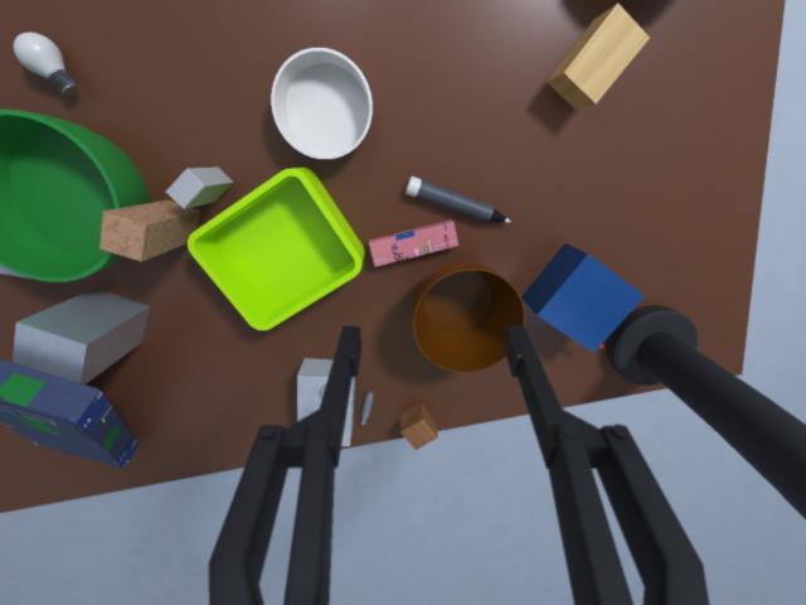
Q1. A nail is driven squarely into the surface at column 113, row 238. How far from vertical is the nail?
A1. 0 deg

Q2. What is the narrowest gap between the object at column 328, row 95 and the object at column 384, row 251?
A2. 8.1 cm

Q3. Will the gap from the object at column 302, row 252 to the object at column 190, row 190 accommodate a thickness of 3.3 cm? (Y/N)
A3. N

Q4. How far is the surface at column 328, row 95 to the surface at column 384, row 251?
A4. 14.4 cm

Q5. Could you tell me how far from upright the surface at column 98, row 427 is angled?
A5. 0 deg

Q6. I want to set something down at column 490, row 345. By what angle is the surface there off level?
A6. 80 deg

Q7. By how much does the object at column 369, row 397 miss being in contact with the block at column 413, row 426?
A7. 3.5 cm

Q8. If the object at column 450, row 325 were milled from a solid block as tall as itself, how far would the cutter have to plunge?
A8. 6.3 cm

